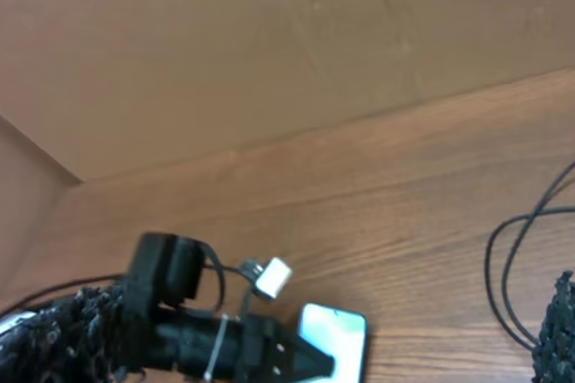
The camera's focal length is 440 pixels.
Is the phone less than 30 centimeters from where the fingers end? No.
